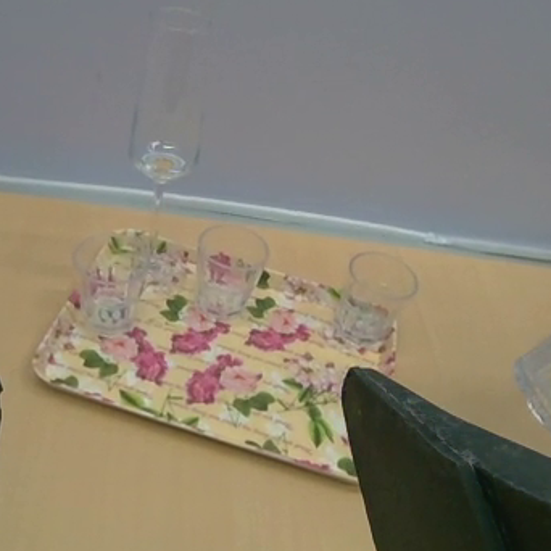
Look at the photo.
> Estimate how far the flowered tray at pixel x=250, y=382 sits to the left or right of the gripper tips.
About 5.3 centimeters to the right, I think.
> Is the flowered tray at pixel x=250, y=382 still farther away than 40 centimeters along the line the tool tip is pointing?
No
